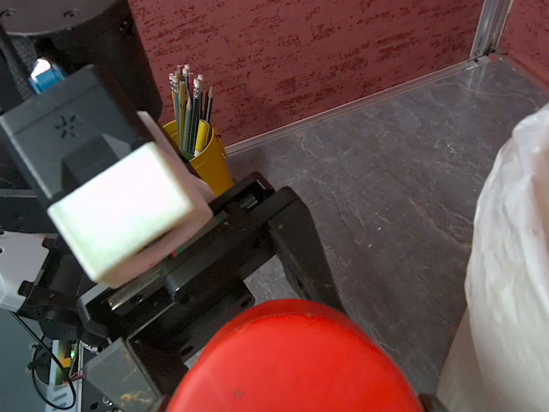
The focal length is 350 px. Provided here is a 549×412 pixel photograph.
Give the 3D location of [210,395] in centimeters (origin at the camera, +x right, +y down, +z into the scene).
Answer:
(-1.4, 4.0, 7.8)

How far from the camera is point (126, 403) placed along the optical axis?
141mm

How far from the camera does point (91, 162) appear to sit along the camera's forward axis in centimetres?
9.5

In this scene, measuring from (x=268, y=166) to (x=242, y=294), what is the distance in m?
0.434

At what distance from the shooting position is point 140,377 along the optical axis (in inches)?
5.64

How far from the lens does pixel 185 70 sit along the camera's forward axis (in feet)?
1.525

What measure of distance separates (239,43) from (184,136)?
7.53 inches

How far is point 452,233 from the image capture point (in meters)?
0.462

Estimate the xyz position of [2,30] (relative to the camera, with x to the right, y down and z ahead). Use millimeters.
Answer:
(-92, -55, 126)

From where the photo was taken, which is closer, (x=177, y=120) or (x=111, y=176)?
(x=111, y=176)

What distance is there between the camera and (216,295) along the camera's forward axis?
0.170 meters

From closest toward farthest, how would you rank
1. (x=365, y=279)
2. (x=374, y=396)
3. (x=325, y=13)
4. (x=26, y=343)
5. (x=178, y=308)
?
1. (x=374, y=396)
2. (x=178, y=308)
3. (x=365, y=279)
4. (x=26, y=343)
5. (x=325, y=13)

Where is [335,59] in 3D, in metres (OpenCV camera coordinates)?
(0.113, -0.249, 0.649)

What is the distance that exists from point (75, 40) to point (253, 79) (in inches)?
20.59

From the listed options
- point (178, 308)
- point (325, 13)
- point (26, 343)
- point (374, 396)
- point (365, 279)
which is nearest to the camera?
point (374, 396)

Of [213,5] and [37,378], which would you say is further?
[213,5]

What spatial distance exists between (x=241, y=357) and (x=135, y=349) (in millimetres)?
94

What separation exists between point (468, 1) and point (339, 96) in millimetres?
277

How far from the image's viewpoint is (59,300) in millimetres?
345

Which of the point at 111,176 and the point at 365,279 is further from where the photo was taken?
the point at 365,279

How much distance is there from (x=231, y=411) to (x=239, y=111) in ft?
2.061

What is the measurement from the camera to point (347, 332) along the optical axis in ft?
0.266

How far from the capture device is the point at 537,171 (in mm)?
143
